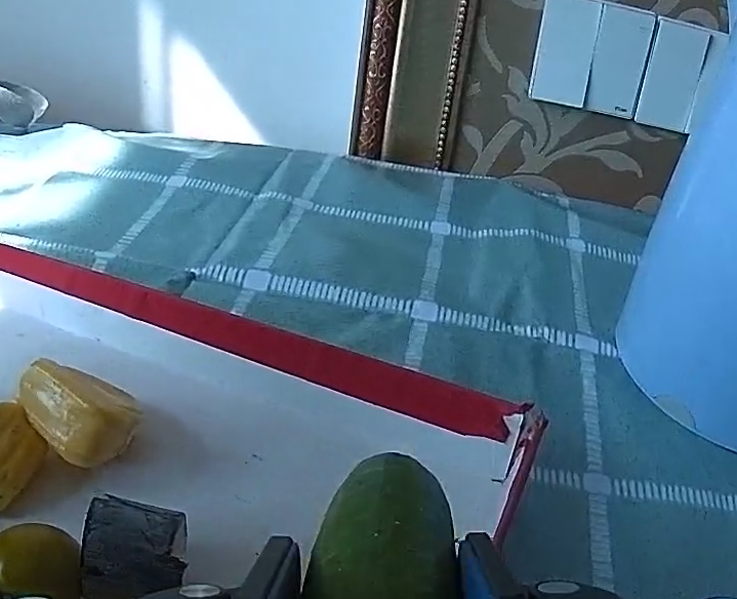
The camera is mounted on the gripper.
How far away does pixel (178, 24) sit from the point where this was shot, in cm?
68.5 centimetres
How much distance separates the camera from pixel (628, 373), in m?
0.385 metres
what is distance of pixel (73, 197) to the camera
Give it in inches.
18.9 inches
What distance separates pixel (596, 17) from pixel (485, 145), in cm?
13.9 centimetres
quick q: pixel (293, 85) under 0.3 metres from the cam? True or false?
false
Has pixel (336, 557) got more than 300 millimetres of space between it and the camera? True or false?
false
